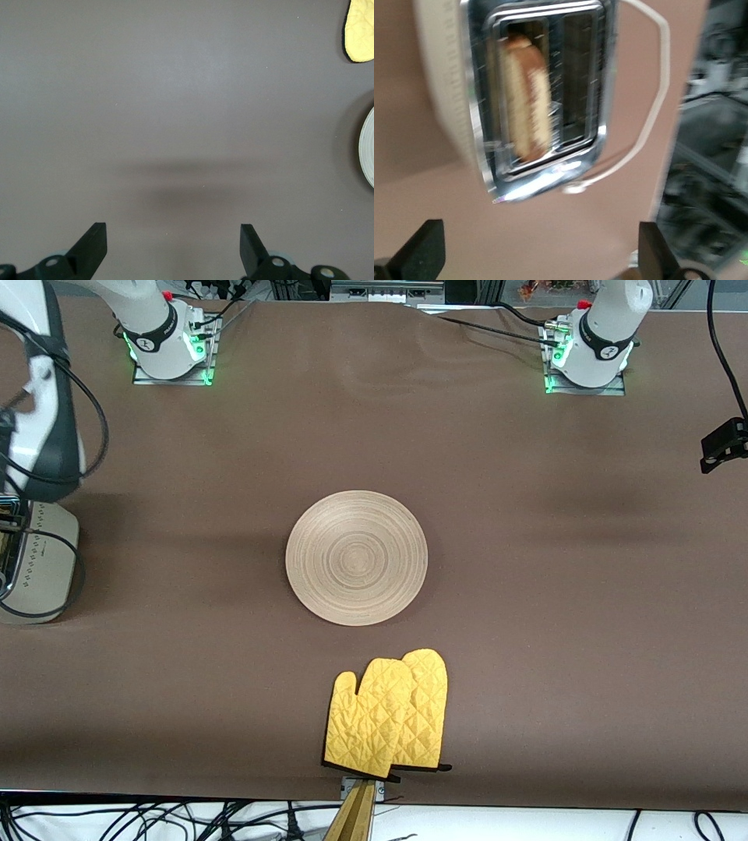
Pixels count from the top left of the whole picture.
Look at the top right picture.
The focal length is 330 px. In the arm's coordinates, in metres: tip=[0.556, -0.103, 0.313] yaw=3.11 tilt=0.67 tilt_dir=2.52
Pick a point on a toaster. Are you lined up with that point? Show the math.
Toaster: at (534, 61)
Where the gripper would land if it went straight down: (412, 61)
Offset right in the picture ≈ 0.059 m
Offset up in the picture ≈ 0.045 m
Picture right, in the arm's axes = (cos(yaw), sin(yaw)) = (cos(3.11), sin(3.11)) = (-1.000, 0.032)
Picture up, in the arm's axes = (-sin(yaw), cos(yaw)) = (-0.032, -1.000)
Move = offset right * picture right + offset up * picture up = 0.059 * (-1.000, 0.032) + 0.045 * (-0.032, -1.000) = (-0.060, -0.043) m
New position = tip + move = (0.556, -0.103) + (-0.060, -0.043) = (0.496, -0.146) m
Distance to move = sqrt((-0.060)^2 + (-0.043)^2) = 0.074 m
Lined up (within 0.02 m)? 0.074 >= 0.02, so no
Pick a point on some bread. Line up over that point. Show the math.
Bread: at (528, 99)
Where the gripper would land if it went straight down: (412, 61)
Offset right in the picture ≈ 0.051 m
Offset up in the picture ≈ 0.017 m (measured in the arm's xy plane; from this camera angle, the point appears below the landing spot)
Picture right, in the arm's axes = (cos(yaw), sin(yaw)) = (cos(3.11), sin(3.11)) = (-1.000, 0.032)
Picture up, in the arm's axes = (-sin(yaw), cos(yaw)) = (-0.032, -1.000)
Move = offset right * picture right + offset up * picture up = 0.051 * (-1.000, 0.032) + 0.017 * (-0.032, -1.000) = (-0.052, -0.015) m
New position = tip + move = (0.556, -0.103) + (-0.052, -0.015) = (0.504, -0.118) m
Distance to move = sqrt((-0.052)^2 + (-0.015)^2) = 0.054 m
Already lined up (within 0.02 m)? 0.054 >= 0.02, so no
